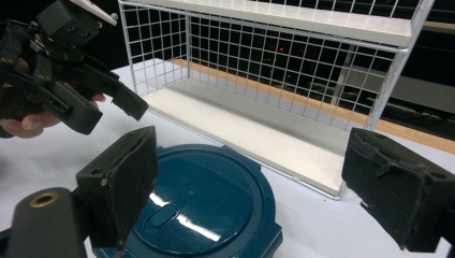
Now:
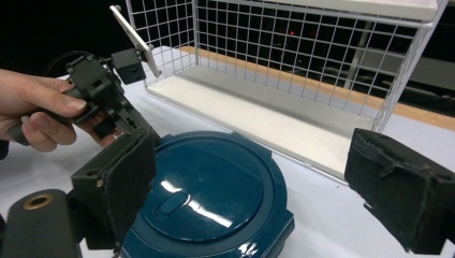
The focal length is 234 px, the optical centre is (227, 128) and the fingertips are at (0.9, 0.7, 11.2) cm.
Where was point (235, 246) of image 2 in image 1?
out of view
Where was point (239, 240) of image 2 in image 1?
[228, 253]
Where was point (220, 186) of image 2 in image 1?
[210, 199]
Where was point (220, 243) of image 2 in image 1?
[208, 256]
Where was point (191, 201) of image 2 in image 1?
[180, 215]
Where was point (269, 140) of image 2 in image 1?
[259, 154]
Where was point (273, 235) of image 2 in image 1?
[261, 249]
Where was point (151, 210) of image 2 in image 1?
[141, 223]
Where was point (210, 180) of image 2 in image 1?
[200, 193]
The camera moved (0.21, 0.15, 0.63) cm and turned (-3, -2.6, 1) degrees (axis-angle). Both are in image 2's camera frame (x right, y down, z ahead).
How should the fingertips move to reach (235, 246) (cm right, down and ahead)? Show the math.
In image 1: out of view, so can't triangulate
Depth by eye: about 16.1 cm
Right of the camera = (x - centre x) * depth / focal length = (235 - 227) * 16.1 / 234 = 0.6 cm
Down from the camera = (y - centre y) * depth / focal length = (246 - 128) * 16.1 / 234 = 8.1 cm
Offset = (right, down, depth) - fingertips = (0.6, 8.1, 16.1) - (0.9, 0.7, 11.2) = (-0.3, 7.4, 4.9) cm
Is that point where the fingertips would close? no
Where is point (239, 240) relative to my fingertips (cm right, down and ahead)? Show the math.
In image 1: (228, 253)
Lens distortion: small
Without the rotation = (228, 253) rotated by (3, 2.6, -1) degrees = (240, 238)
Disparity in y = 238 - 240 = -2 px, too small to triangulate
Depth by eye: about 16.5 cm
Right of the camera = (x - centre x) * depth / focal length = (239 - 227) * 16.5 / 234 = 0.8 cm
Down from the camera = (y - centre y) * depth / focal length = (240 - 128) * 16.5 / 234 = 7.9 cm
Offset = (right, down, depth) - fingertips = (0.8, 7.9, 16.5) - (0.9, 0.7, 11.2) = (-0.1, 7.2, 5.3) cm
Is that point where the fingertips would close? no
